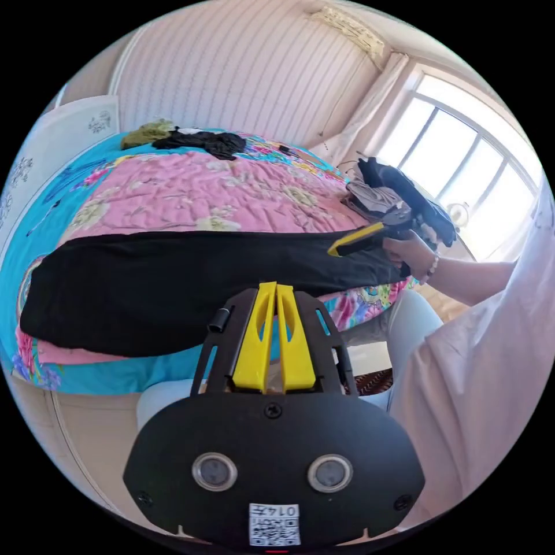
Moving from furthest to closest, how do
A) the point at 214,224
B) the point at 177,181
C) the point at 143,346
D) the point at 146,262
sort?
the point at 177,181, the point at 214,224, the point at 146,262, the point at 143,346

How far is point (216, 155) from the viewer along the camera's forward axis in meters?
0.72

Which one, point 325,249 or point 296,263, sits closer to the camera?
point 296,263

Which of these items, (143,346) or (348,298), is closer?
(143,346)

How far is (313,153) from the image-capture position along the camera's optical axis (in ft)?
6.01

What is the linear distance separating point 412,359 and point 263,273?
0.45m

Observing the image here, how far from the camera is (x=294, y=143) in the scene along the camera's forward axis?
179.5cm

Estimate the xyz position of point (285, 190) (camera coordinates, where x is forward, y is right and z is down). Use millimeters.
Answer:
(702, 28, -440)

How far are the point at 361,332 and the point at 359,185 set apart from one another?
0.81 meters

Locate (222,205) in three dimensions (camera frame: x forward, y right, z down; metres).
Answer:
(0.459, -0.179, -0.243)

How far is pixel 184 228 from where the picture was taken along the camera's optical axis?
348mm

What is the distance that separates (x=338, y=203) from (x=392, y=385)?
0.88 metres

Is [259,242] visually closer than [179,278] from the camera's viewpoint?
No

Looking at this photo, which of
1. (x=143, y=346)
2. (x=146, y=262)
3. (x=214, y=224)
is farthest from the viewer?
(x=214, y=224)

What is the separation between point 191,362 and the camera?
10.30 inches

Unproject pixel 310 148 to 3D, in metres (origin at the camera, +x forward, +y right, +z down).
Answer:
(1.807, 0.431, -1.886)

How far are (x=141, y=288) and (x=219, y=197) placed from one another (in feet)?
1.27

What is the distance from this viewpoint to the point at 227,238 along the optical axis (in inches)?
14.73

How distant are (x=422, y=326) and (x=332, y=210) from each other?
0.62m

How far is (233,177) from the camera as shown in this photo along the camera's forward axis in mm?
627

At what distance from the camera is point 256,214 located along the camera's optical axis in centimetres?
49.5

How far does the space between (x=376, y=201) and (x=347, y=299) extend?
67.0cm

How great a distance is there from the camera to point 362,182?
745 mm
